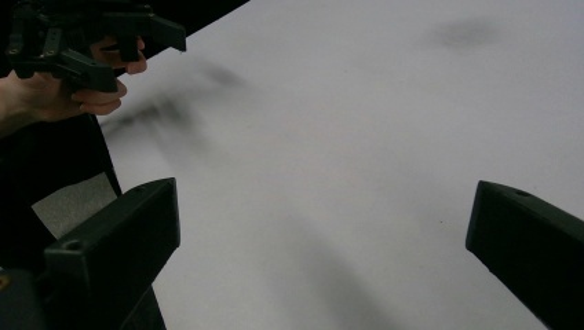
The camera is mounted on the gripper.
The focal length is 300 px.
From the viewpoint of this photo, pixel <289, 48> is 37.8 cm away.
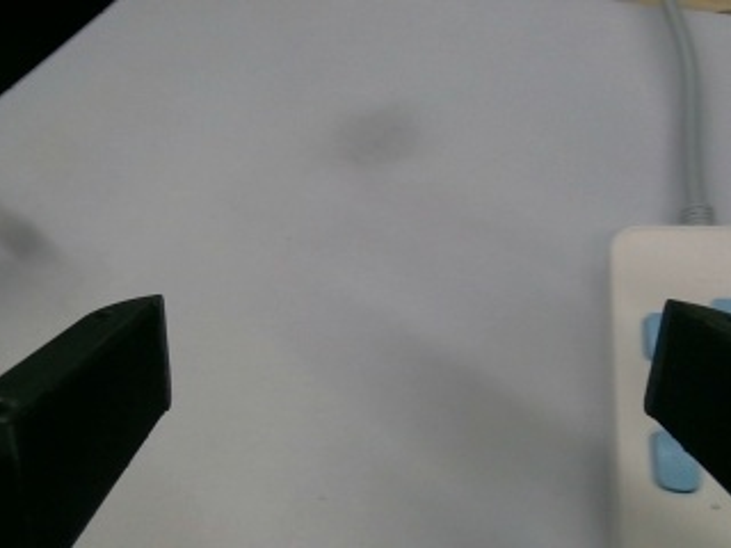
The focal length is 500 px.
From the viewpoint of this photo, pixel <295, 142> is 32.5 cm away.
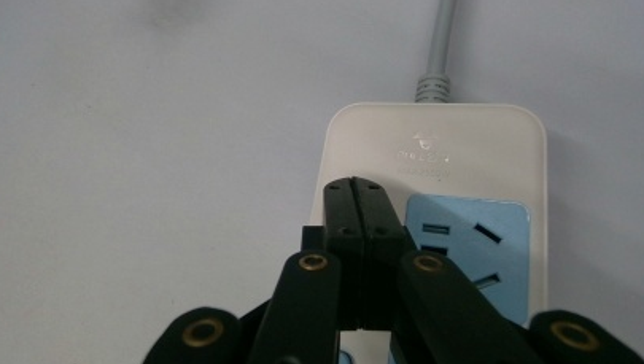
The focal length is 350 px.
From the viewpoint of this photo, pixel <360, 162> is 11.5 cm away.
